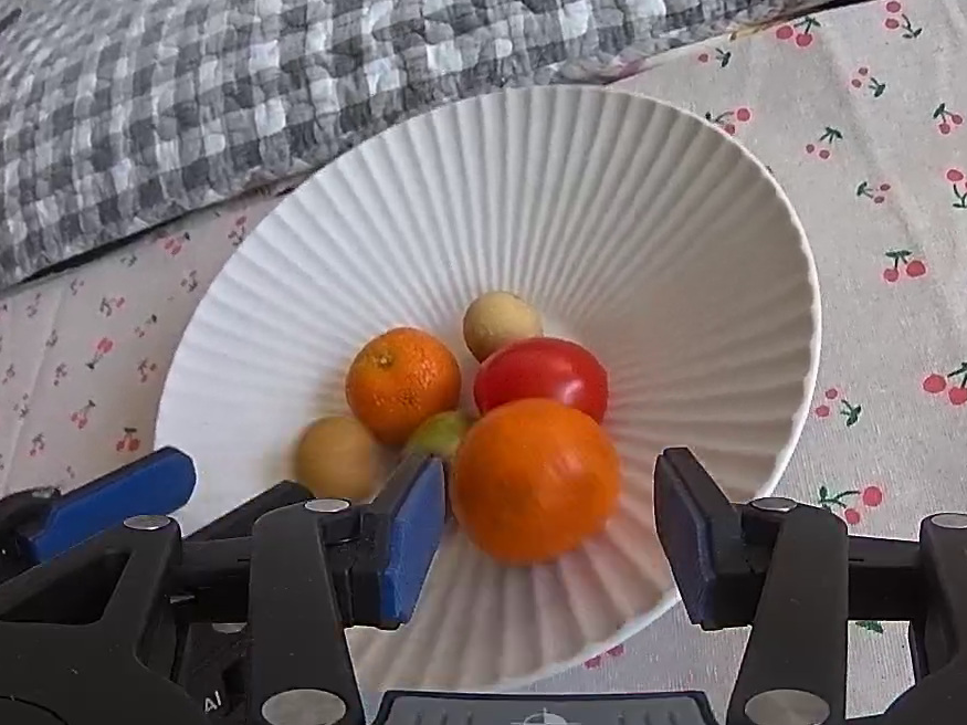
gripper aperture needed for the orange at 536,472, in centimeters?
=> 4.3 cm.
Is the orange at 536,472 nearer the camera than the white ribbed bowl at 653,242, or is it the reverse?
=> The orange.
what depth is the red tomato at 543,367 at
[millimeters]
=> 229 mm.
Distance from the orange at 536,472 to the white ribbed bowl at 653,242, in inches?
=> 3.7 in.
